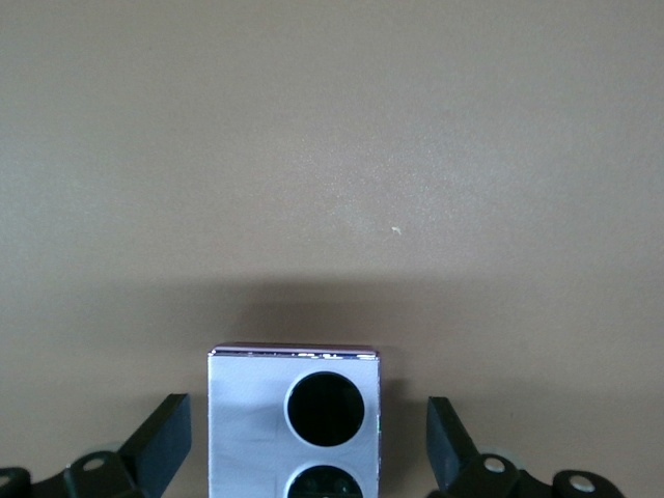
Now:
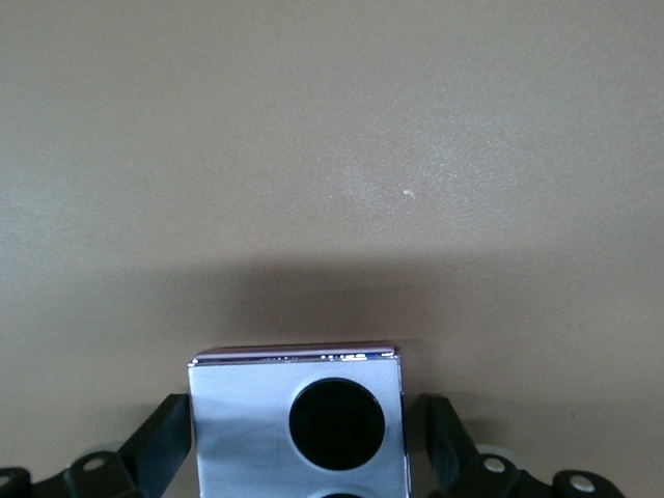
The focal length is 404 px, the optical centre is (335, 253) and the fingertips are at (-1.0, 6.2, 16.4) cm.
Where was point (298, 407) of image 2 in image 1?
[296, 394]
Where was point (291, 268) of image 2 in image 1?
[296, 282]
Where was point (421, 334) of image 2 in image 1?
[398, 342]
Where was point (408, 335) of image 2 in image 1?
[387, 343]
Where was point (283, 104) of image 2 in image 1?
[301, 149]
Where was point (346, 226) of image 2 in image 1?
[344, 251]
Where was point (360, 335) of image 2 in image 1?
[349, 340]
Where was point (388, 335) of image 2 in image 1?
[371, 342]
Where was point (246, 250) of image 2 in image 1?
[261, 264]
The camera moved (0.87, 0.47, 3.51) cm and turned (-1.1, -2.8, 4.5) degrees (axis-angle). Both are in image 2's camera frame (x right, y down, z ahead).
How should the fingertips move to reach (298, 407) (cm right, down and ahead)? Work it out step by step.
Same point in image 1: (296, 394)
Lens distortion: small
With the camera's turn undone = (296, 394) rotated by (1.1, 2.8, -4.5) degrees = (327, 387)
Shift in x = 327 - 298 = 29 px
Pixels from centre = 327 - 335 = -8 px
Depth = (focal length * move right - pixels from centre * move ahead) / shift = (404 * 0.87 - (-8) * 3.51) / 29 = (351.48 - (-28.08)) / 29 = 379.56 / 29 = 13.1 cm
Right of the camera = (x - centre x) * depth / focal length = (298 - 335) * 13.1 / 404 = -1.2 cm
Down from the camera = (y - centre y) * depth / focal length = (407 - 253) * 13.1 / 404 = 5.0 cm
Offset = (right, down, depth) - fingertips = (-1.2, 5.0, 13.1) - (-1.0, 6.2, 16.4) = (-0.2, -1.2, -3.3) cm
Between the fingers? maybe
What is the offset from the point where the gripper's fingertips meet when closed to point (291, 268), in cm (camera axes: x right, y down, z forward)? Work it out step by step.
Same point in image 1: (296, 282)
Lens distortion: small
With the camera's turn undone = (296, 282) rotated by (1.1, 2.8, -4.5) degrees = (318, 276)
Shift in x = 318 - 291 = 27 px
Pixels from centre = 318 - 335 = -17 px
Depth = (focal length * move right - pixels from centre * move ahead) / shift = (404 * 0.87 - (-17) * 3.51) / 27 = (351.48 - (-59.67)) / 27 = 411.15 / 27 = 15.2 cm
Right of the camera = (x - centre x) * depth / focal length = (291 - 335) * 15.2 / 404 = -1.7 cm
Down from the camera = (y - centre y) * depth / focal length = (268 - 253) * 15.2 / 404 = 0.6 cm
Offset = (right, down, depth) - fingertips = (-1.7, 0.6, 15.2) - (-1.0, 6.2, 16.4) = (-0.7, -5.6, -1.2) cm
Between the fingers? no
